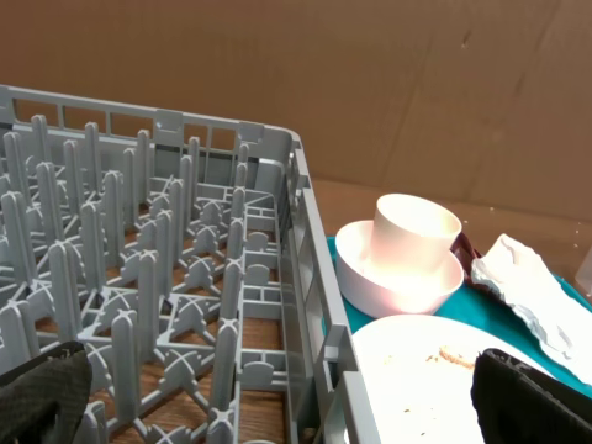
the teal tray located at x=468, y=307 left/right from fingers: Right 18.4 cm.
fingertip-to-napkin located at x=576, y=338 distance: 37.3 cm.
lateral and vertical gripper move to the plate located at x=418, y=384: Right 10.1 cm, then down 16.5 cm.
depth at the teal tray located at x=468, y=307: 39.7 cm.
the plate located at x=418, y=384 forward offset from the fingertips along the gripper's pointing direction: 14.3 cm.
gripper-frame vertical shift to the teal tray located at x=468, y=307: Down 17.8 cm.
